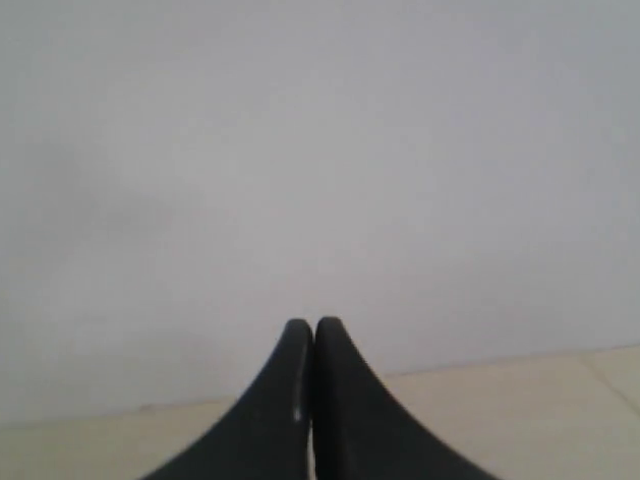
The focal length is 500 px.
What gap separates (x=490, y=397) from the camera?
62.8 cm

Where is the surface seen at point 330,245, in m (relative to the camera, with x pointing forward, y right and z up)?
(0.606, 0.012, -0.007)

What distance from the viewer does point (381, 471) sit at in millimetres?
62

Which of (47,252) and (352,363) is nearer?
(352,363)

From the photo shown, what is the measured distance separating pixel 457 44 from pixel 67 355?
1.959ft

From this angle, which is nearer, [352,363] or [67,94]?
[352,363]

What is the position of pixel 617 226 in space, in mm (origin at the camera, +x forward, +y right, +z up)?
(620, 363, 17)

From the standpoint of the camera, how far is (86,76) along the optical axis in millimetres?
496

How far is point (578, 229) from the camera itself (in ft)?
2.030

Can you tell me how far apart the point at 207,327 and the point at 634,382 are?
52.9cm

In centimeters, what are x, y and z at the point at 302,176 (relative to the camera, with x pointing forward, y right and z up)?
(56.3, -2.0, 7.2)

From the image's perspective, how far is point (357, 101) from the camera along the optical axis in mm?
531

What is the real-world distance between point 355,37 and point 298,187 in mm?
171

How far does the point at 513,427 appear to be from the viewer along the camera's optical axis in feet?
1.896

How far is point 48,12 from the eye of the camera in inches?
18.37

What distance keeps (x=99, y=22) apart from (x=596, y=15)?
0.499m

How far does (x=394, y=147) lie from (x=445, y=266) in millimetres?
172

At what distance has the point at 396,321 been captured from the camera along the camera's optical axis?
2.181 feet

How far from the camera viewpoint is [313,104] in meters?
0.528

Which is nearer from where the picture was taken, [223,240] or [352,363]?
[352,363]

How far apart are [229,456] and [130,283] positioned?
588mm
